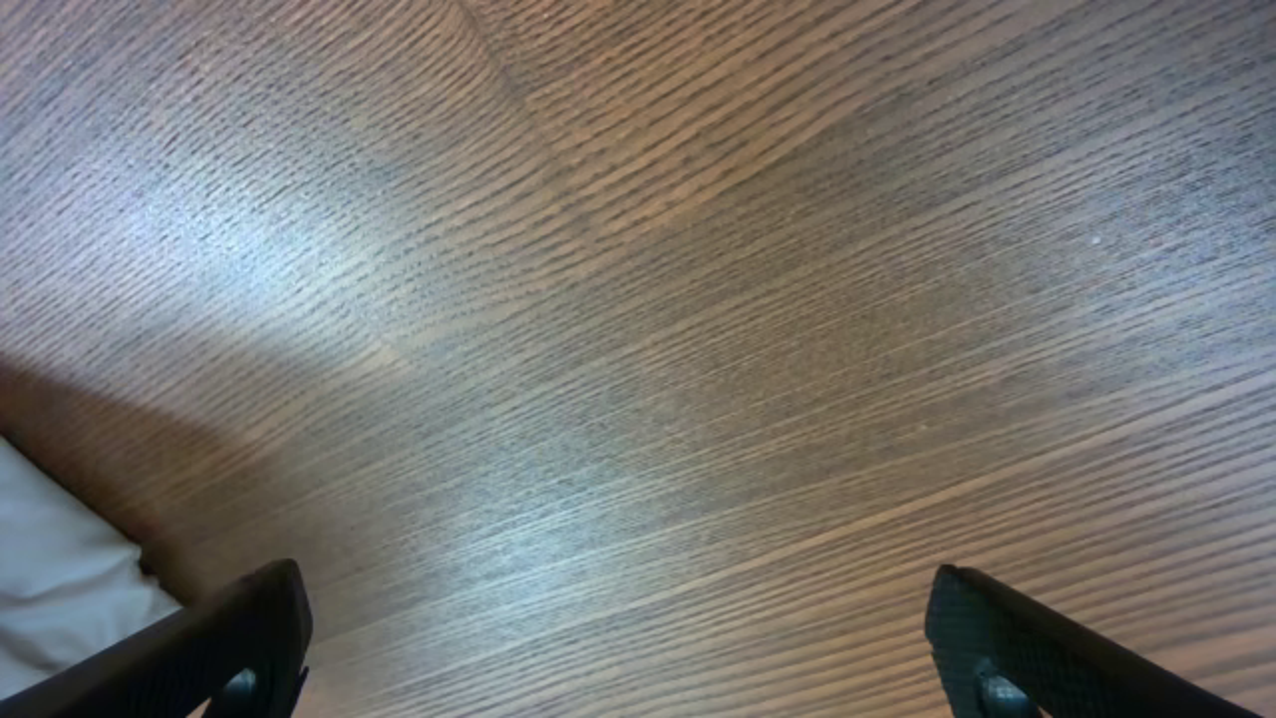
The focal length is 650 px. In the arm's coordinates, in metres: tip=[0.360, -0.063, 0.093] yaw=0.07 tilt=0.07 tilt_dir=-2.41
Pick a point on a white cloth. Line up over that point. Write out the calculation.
White cloth: pixel (82, 599)
Where the gripper would land: (654, 316)
Error right in the picture ≈ -0.222 m
Error up in the picture ≈ -0.126 m
Picture right, in the arm's axes = (cos(yaw), sin(yaw)) = (cos(0.07), sin(0.07)) = (0.998, 0.070)
Picture up, in the arm's axes = (-sin(yaw), cos(yaw)) = (-0.070, 0.998)
Move = error right × picture right + error up × picture up = -0.222 × (0.998, 0.070) + (-0.126) × (-0.070, 0.998) = (-0.213, -0.141) m
Goal = tip + move = (0.360, -0.063) + (-0.213, -0.141) = (0.147, -0.204) m
Distance to move = √((-0.213)² + (-0.141)²) = 0.255 m
Lined up to begin with (within 0.02 m)? 0.255 ≥ 0.02, so no
